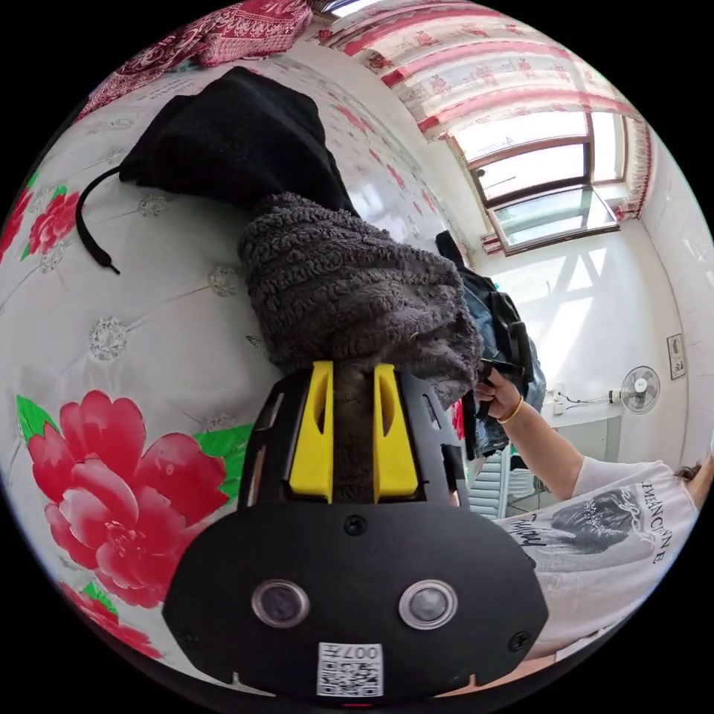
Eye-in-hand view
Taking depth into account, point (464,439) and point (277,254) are 69.0 centimeters apart.
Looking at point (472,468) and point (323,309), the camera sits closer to point (323,309).
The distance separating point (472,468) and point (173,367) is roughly 85.0 centimeters.
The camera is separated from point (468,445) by 60.4 centimeters.
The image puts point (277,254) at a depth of 11.0 centimeters.
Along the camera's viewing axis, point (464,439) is 59.0 centimeters out.
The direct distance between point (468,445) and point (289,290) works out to 70.8 centimeters.
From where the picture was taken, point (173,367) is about 8.6 centimeters away.
